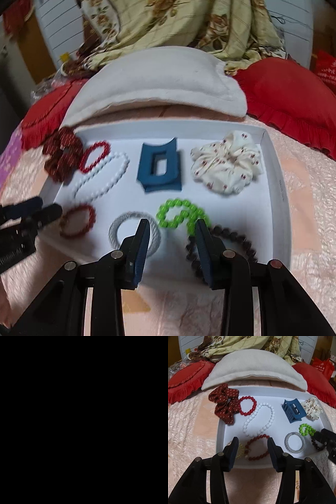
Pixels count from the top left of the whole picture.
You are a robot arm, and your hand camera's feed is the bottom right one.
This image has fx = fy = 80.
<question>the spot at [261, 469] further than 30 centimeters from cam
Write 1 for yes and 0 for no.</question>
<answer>0</answer>
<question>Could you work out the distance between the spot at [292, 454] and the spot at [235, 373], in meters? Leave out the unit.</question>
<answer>0.294</answer>
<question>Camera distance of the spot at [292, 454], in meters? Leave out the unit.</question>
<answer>0.158</answer>
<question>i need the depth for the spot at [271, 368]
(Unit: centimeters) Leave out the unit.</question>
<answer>23.1</answer>
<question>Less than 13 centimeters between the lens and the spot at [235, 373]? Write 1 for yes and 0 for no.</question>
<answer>0</answer>
